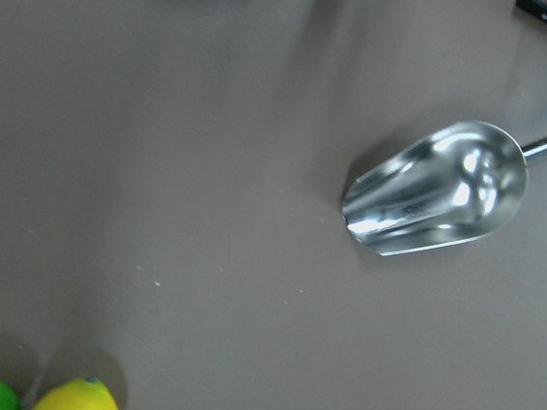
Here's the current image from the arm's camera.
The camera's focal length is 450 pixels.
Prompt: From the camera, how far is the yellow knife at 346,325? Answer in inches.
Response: yellow knife not visible

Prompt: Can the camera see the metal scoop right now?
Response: yes

